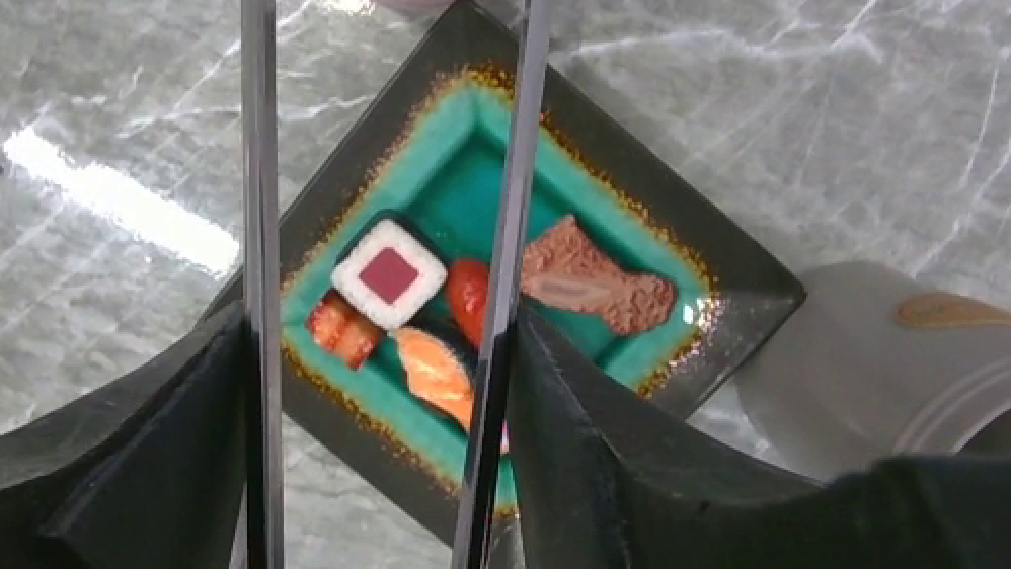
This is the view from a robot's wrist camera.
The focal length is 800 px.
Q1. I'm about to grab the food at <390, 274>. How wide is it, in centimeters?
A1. approx. 4.3 cm

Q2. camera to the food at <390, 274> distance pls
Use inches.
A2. approx. 14.2 in

